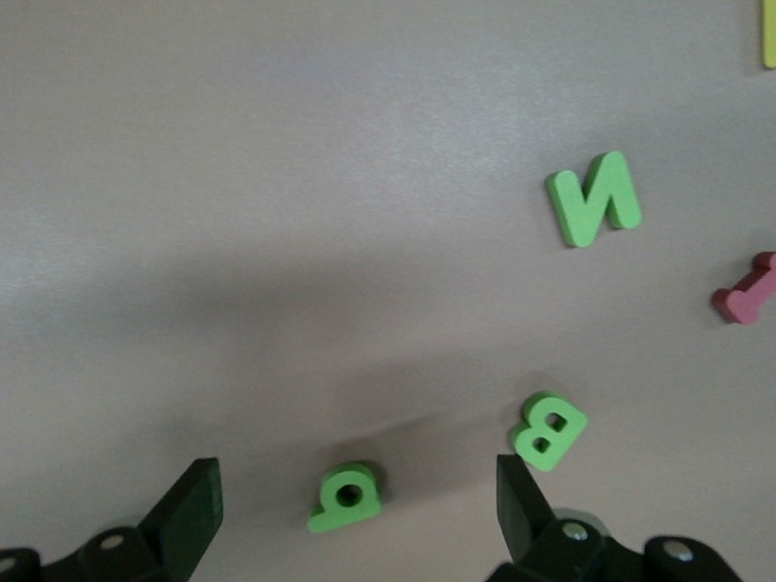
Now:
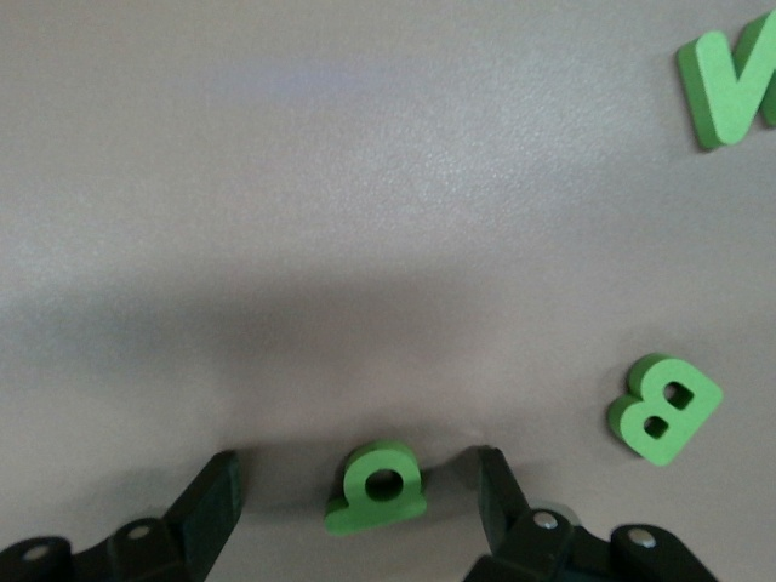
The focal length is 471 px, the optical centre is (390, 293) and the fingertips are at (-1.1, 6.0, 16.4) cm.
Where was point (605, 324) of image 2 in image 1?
[504, 372]
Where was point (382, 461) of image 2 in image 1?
[347, 479]
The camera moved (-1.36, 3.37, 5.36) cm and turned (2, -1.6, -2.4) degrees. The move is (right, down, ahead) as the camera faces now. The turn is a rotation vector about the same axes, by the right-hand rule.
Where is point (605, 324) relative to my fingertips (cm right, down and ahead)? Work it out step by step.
Match in image 1: (504, 372)
Lens distortion: small
Corrected for the turn = (504, 372) rotated by (-2, 1.6, 2.4) degrees = (515, 395)
Disparity in x = 515 − 605 = -90 px
Pixels from centre = 515 − 390 = 125 px
Depth = (focal length × move right − pixels from centre × move ahead) ÷ disparity = (471 × (-1.36) − 125 × 5.36) ÷ (-90) = (-640.56 − 670) ÷ (-90) = -1310.56 ÷ (-90) = 14.6 cm
Right of the camera = (x − centre x) × depth ÷ focal length = (605 − 390) × 14.6 ÷ 471 = 6.7 cm
Down from the camera = (y − centre y) × depth ÷ focal length = (324 − 293) × 14.6 ÷ 471 = 1.0 cm
Offset = (right, down, depth) − fingertips = (6.7, 1.0, 14.6) − (-1.1, 6.0, 16.4) = (7.8, -5.0, -1.8) cm
Would the fingertips close on that exact spot? no
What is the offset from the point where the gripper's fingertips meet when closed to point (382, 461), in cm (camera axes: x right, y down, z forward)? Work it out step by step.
Match in image 1: (347, 479)
Lens distortion: small
Corrected for the turn = (347, 479) rotated by (-2, 1.6, 2.4) degrees = (352, 496)
Disparity in y = 496 − 461 = 35 px
Pixels from centre = 496 − 293 = 203 px
Depth = (focal length × move down − pixels from centre × move ahead) ÷ disparity = (471 × 3.37 − 203 × 5.36) ÷ 35 = (1587.27 − 1088.08) ÷ 35 = 499.19 ÷ 35 = 14.3 cm
Right of the camera = (x − centre x) × depth ÷ focal length = (382 − 390) × 14.3 ÷ 471 = -0.2 cm
Down from the camera = (y − centre y) × depth ÷ focal length = (461 − 293) × 14.3 ÷ 471 = 5.1 cm
Offset = (right, down, depth) − fingertips = (-0.2, 5.1, 14.3) − (-1.1, 6.0, 16.4) = (0.9, -0.9, -2.1) cm
Would the fingertips close on that exact spot? maybe
